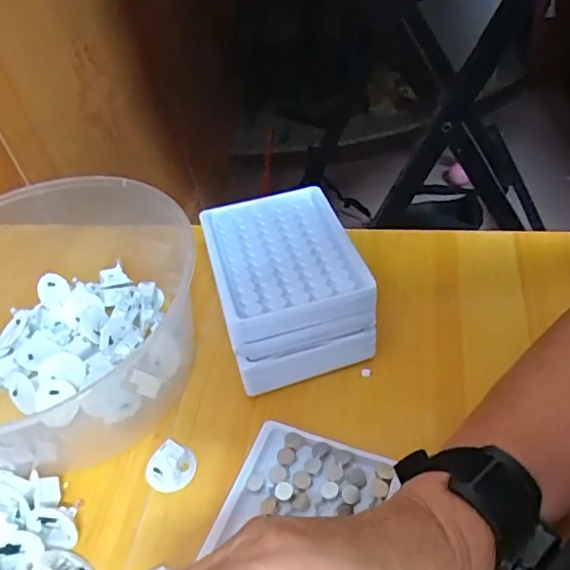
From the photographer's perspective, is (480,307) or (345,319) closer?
(345,319)

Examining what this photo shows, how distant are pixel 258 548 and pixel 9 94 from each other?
61.0 cm

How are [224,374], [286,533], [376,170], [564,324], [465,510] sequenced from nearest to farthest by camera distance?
[286,533] < [465,510] < [564,324] < [224,374] < [376,170]

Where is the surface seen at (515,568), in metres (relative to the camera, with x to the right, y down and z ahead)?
(0.104, 0.128, 0.257)

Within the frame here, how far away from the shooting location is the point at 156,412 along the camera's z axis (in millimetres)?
402

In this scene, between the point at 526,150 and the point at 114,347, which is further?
the point at 526,150

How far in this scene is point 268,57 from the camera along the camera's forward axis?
1224 millimetres

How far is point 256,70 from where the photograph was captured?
1271mm

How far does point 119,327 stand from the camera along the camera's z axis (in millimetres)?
445

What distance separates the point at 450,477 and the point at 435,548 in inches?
1.42

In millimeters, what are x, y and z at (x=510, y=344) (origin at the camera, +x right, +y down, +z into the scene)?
(168, 44, 422)

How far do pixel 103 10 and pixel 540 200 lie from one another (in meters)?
0.973

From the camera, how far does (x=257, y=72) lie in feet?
4.157

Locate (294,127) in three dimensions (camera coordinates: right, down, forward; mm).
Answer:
(23, -388, 1397)

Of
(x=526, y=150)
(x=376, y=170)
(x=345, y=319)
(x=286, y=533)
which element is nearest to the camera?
(x=286, y=533)

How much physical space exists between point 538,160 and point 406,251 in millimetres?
925

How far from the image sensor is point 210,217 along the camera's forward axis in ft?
1.422

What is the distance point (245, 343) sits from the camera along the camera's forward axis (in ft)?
1.201

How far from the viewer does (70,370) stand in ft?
1.383

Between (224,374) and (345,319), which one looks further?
(224,374)

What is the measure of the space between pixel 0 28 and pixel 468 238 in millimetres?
549

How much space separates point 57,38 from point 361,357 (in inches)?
22.95

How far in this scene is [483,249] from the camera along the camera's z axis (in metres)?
0.484
